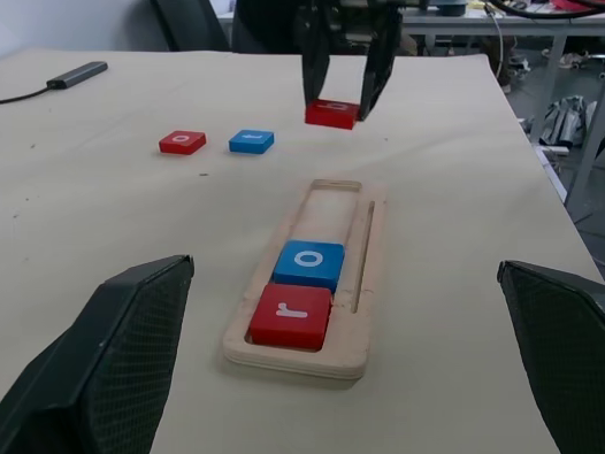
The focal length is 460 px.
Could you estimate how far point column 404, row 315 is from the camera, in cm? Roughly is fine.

23 cm

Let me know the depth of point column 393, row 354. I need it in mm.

208 mm

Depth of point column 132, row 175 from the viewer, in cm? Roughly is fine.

40 cm

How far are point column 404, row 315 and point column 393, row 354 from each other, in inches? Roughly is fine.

1 in

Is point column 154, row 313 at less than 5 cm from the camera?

no

